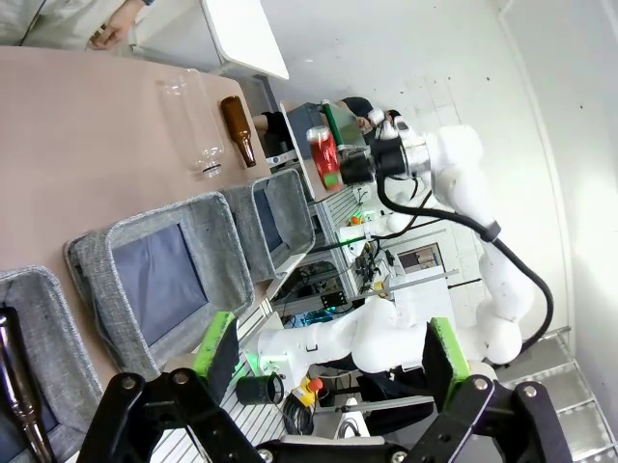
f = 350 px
- Work out how far the spot at pixel column 611, row 210 is from the spot at pixel column 40, row 331. [feet] Format: JSON
- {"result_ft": 9.1}
- Judge whether the spot at pixel column 267, row 294 lies more than 5 ft away from the camera. Format: JSON
- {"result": false}
- For the log: distance between the spot at pixel column 577, row 200 and the spot at pixel column 267, row 294, in feet? Format: JSON
- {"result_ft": 8.8}
- If you measured straight from the spot at pixel column 544, row 113 to the spot at pixel column 72, row 412 with a ruler, what would you get, in feet? Format: JSON
- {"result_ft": 10.9}
- The spot at pixel column 611, row 210 — depth, in feet? Format: JSON
- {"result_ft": 5.7}
- What's the range from the camera to the spot at pixel column 341, row 35, in feet? Format: JSON
- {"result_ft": 9.9}
- What's the camera's distance to the spot at pixel column 544, row 113, in feet? Format: JSON
- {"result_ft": 7.8}
